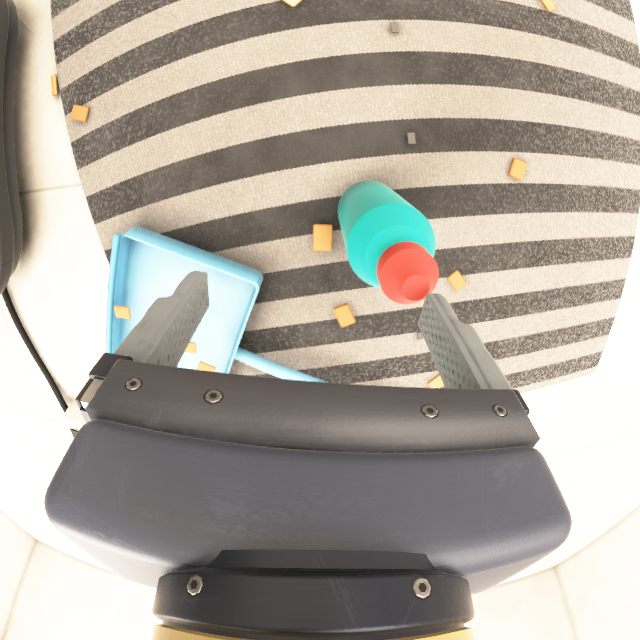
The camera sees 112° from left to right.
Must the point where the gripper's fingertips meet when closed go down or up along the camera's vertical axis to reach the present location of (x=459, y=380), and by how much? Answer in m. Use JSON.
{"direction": "down", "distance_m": 0.034}

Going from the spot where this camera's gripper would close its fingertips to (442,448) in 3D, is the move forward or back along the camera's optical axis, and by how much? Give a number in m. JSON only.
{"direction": "back", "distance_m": 0.099}

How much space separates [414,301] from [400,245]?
1.33 inches

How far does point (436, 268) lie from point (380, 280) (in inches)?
1.32

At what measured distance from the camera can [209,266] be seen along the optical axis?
32.4cm

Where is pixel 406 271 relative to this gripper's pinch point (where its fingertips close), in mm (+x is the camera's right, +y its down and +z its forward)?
(48, -15, 7)

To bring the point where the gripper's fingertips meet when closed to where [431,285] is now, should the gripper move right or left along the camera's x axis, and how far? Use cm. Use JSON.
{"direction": "right", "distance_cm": 6.5}

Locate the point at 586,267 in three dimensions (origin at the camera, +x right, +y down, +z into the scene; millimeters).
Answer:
(381, -75, 354)

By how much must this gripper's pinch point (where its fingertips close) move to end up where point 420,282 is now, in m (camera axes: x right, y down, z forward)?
(0.056, -0.009, 0.006)

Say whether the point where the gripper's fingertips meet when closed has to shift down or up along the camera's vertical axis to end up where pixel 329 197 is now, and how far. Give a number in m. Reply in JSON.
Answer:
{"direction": "up", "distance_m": 0.115}

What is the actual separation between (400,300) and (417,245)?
0.034 meters

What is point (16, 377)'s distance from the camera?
1.598 feet

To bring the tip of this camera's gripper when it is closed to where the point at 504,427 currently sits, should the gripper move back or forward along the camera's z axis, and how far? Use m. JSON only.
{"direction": "back", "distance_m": 0.095}

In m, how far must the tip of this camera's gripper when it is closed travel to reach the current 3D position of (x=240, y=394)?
0.098

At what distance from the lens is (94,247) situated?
1.151ft

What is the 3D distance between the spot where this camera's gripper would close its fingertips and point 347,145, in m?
0.209

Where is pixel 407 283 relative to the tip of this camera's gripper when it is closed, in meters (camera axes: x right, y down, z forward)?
(0.049, -0.009, 0.007)

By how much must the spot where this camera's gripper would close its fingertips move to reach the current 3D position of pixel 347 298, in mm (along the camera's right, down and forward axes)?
(34, -14, 220)

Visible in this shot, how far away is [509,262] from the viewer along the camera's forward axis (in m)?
0.356

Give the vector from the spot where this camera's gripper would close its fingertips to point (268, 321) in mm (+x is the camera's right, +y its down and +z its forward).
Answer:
(-62, 13, 237)
